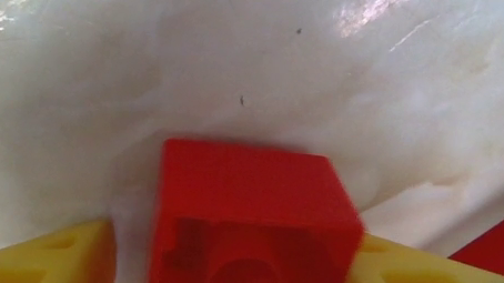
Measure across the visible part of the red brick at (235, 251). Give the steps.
Actual size ≈ 3.3 cm
Opposite edges: (153, 241), (350, 265)
Apparent size = sqrt((350 - 153)^2 + (265 - 241)^2) = 198 px
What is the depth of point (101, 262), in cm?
8.5
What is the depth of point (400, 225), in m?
0.098
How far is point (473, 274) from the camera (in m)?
0.068
